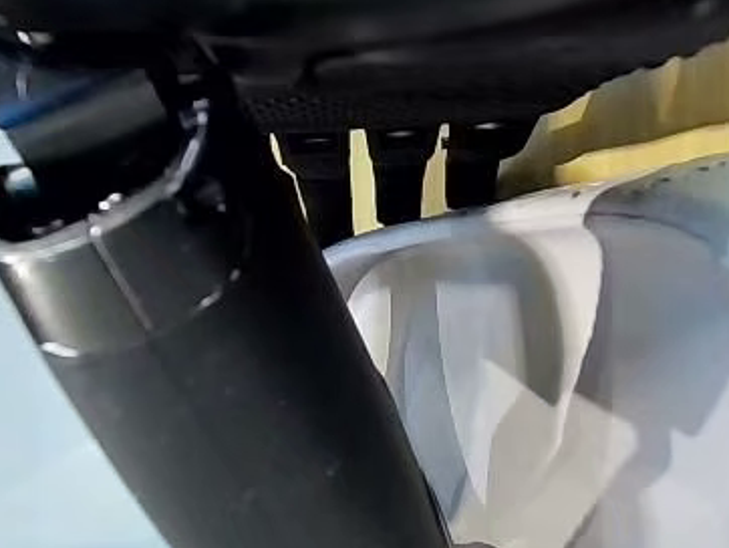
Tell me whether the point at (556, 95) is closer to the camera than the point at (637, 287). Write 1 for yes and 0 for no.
1

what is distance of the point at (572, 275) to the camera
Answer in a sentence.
In camera coordinates, the point at (572, 275) has a depth of 110mm.

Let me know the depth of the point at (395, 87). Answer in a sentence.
Measured from the camera, the point at (395, 87) is 66mm away.

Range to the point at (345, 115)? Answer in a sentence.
In camera coordinates, the point at (345, 115) has a depth of 78mm.

